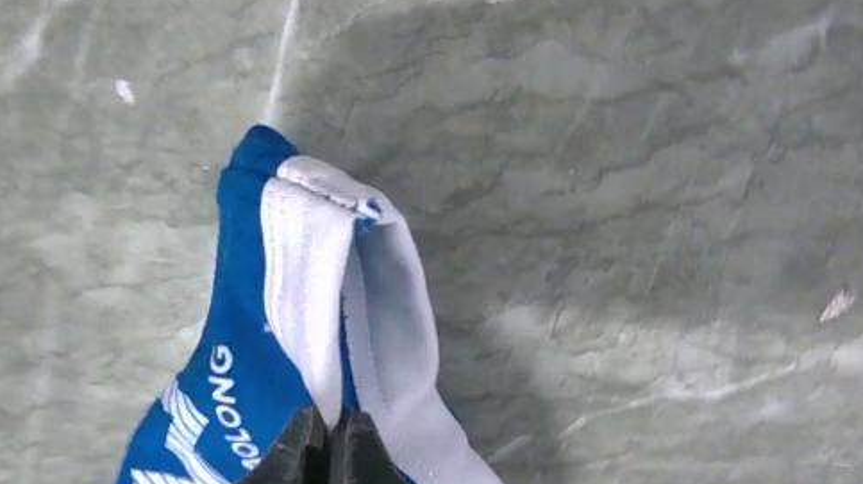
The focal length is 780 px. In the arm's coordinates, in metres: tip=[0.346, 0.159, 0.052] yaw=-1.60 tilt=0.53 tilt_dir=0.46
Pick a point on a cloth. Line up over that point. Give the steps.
Cloth: at (318, 333)
Where the gripper would land: (365, 381)
Error right in the image ≈ -0.005 m
Error up in the image ≈ 0.016 m
Image right, in the arm's axes = (cos(yaw), sin(yaw)) = (cos(-1.60), sin(-1.60)) = (-0.029, -1.000)
Image up, in the arm's axes = (-sin(yaw), cos(yaw)) = (1.000, -0.029)
Move = error right × image right + error up × image up = -0.005 × (-0.029, -1.000) + 0.016 × (1.000, -0.029) = (0.016, 0.005) m
New position = tip + move = (0.346, 0.159) + (0.016, 0.005) = (0.362, 0.164) m
Length of the move = √(0.016² + 0.005²) = 0.017 m
Lined up before the move (within 0.02 m)? 0.017 < 0.02, so yes
